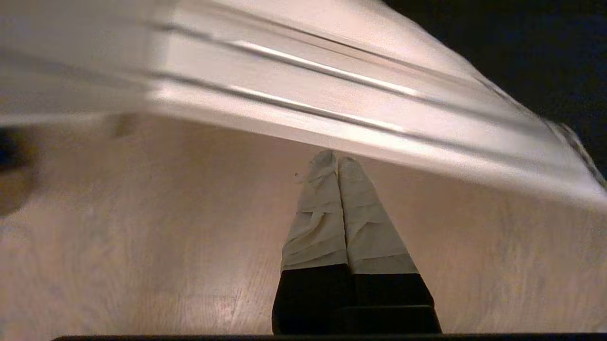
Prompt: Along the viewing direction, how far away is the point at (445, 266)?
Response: That's 48.4 centimetres.

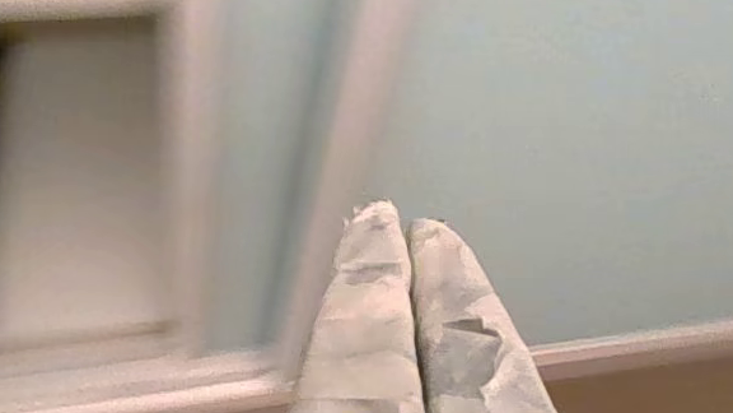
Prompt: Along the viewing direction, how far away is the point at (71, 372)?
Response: That's 85.0 centimetres.

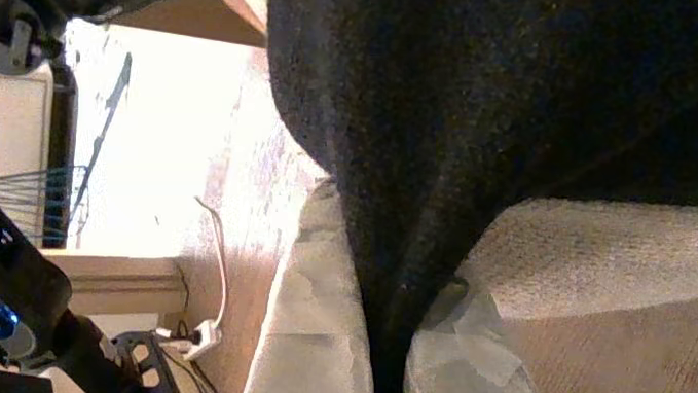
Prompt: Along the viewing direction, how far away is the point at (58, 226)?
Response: That's 316.8 centimetres.

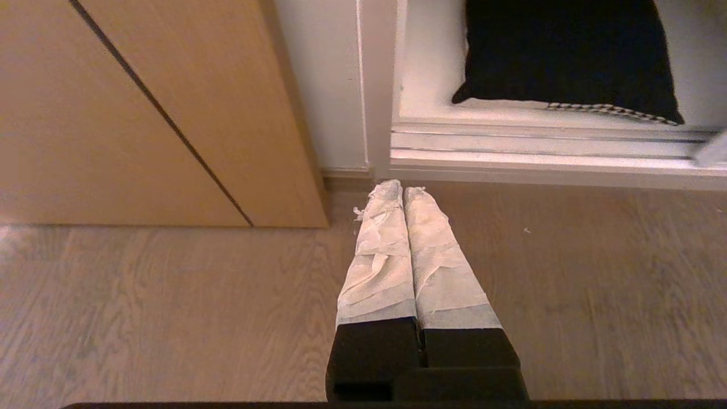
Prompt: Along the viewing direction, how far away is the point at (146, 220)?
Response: That's 72.2 centimetres.

